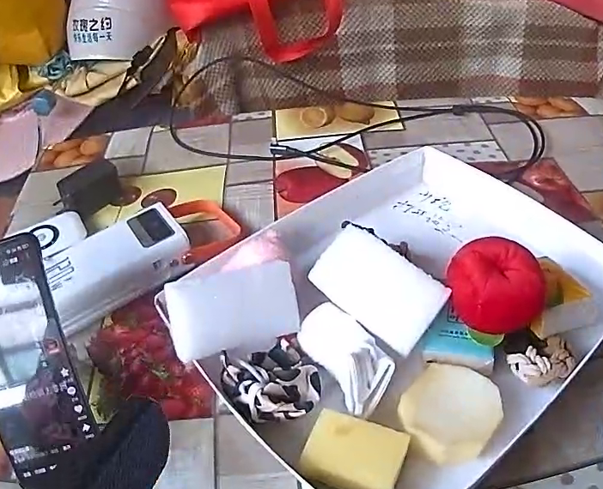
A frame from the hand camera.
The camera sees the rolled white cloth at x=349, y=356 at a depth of 32.9 centimeters.
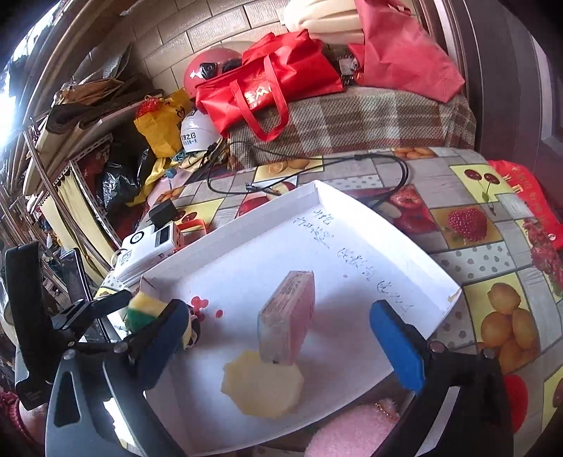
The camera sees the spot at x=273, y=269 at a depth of 26.7 centimeters.
